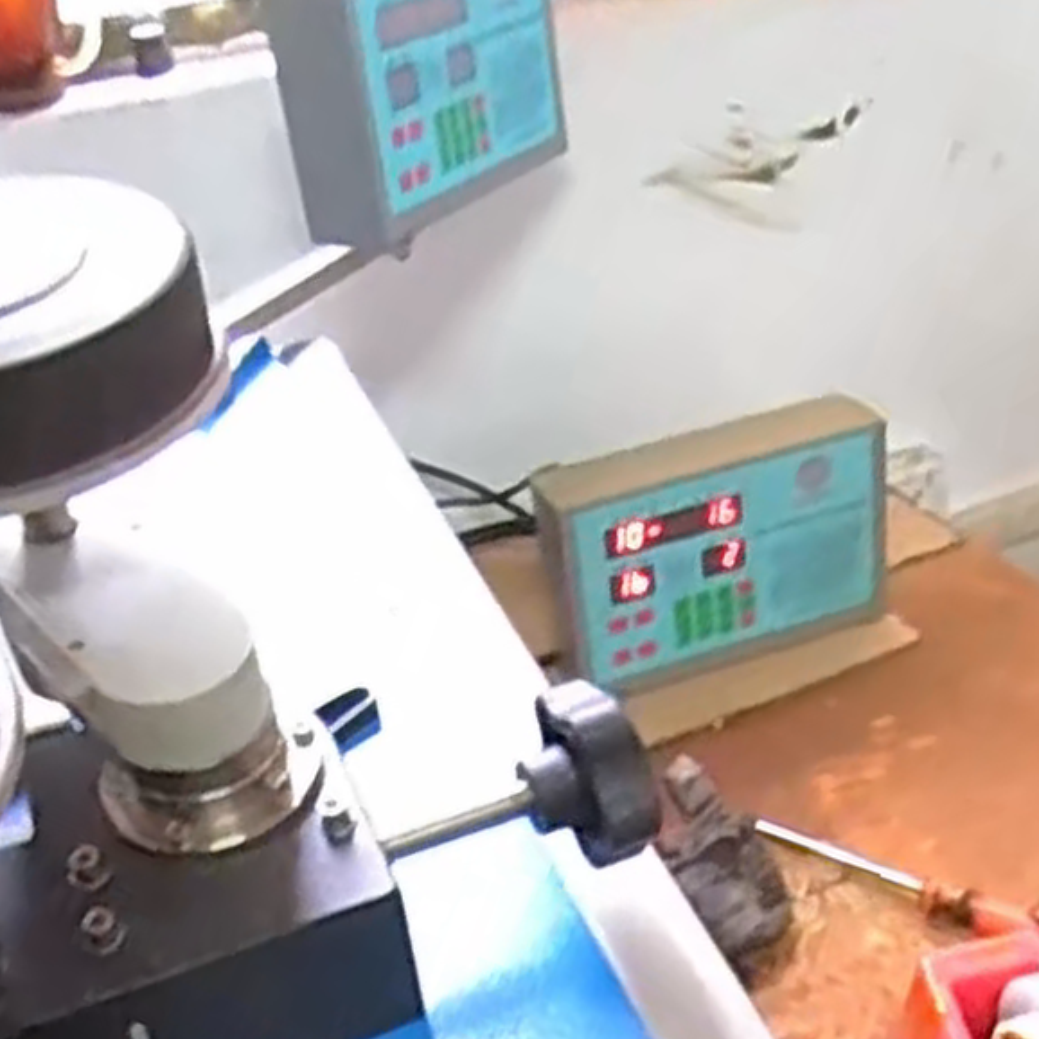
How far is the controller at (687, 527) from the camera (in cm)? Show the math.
Edge pixels: (552, 590), (886, 503)
Actual size ≈ 22.6 cm
Size in the image = √((886 − 552)² + (590 − 503)²) = 345 px
Focal length ≈ 1380 px
Depth = focal length × actual size ÷ size in the image = 1380 × 22.6 ÷ 345 = 90.4 cm
